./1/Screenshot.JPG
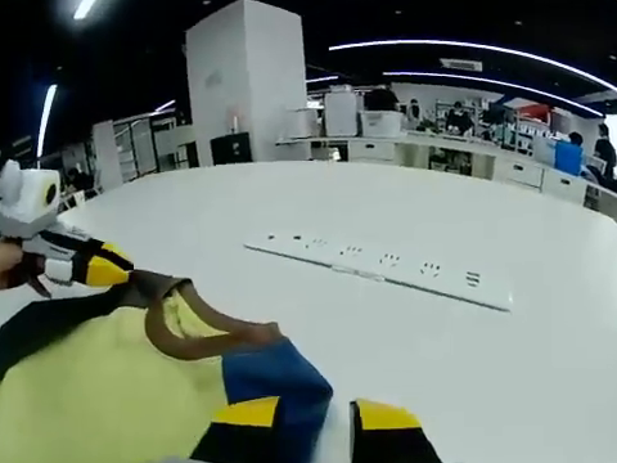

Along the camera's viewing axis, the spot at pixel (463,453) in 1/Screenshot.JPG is 8.3 centimetres out.
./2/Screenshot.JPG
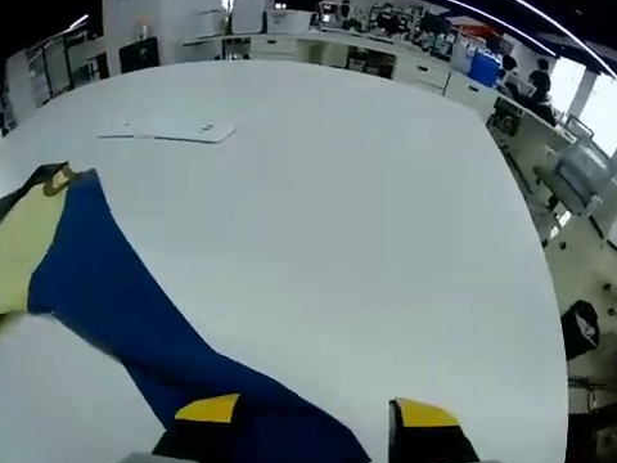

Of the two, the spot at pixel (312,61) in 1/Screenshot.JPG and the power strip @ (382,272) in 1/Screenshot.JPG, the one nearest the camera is the power strip @ (382,272) in 1/Screenshot.JPG.
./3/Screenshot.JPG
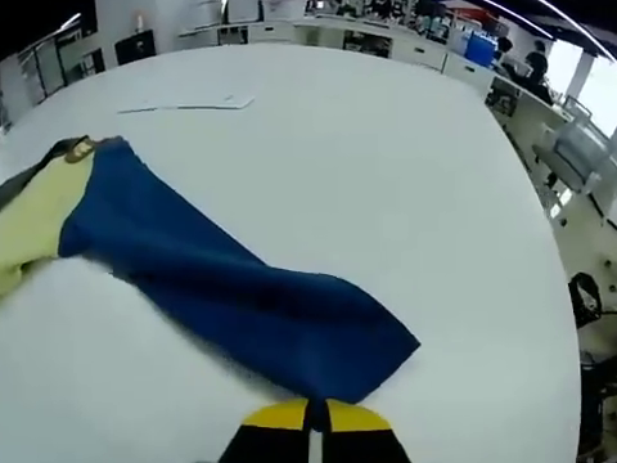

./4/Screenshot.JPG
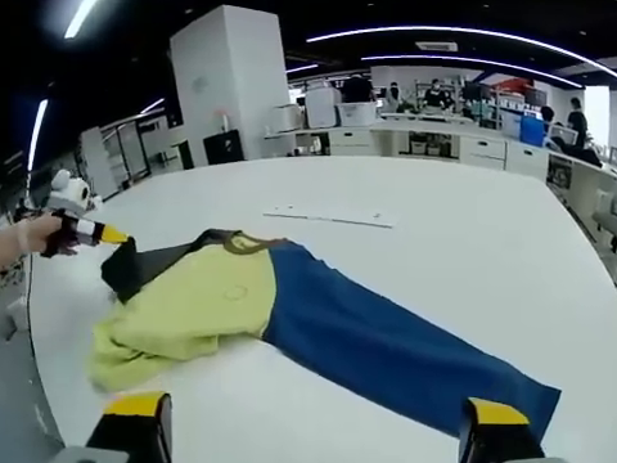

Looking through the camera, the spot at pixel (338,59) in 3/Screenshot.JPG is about 57.8 centimetres away.
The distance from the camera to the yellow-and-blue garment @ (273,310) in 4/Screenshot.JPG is 29.6 centimetres.
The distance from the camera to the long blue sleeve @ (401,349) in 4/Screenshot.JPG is 22.7 centimetres.
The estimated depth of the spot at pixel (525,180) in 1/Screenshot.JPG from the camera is 145.4 centimetres.
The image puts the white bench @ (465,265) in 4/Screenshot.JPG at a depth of 33.8 centimetres.
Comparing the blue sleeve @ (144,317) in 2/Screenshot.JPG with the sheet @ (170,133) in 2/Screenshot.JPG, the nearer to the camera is the blue sleeve.
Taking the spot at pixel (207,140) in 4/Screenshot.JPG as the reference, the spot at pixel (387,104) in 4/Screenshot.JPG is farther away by 255.6 centimetres.
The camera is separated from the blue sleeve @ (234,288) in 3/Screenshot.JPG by 15.6 centimetres.
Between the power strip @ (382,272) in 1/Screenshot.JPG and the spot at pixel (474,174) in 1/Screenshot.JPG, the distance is 438.5 centimetres.
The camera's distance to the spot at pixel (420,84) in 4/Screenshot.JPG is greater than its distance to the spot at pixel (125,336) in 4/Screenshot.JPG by 498.7 centimetres.
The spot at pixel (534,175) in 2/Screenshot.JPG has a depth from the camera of 201.8 centimetres.
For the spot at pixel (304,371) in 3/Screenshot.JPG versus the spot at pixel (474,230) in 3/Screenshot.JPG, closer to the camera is the spot at pixel (304,371) in 3/Screenshot.JPG.
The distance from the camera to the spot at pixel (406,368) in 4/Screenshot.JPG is 20.9 centimetres.
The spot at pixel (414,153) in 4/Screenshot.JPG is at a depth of 441.9 centimetres.
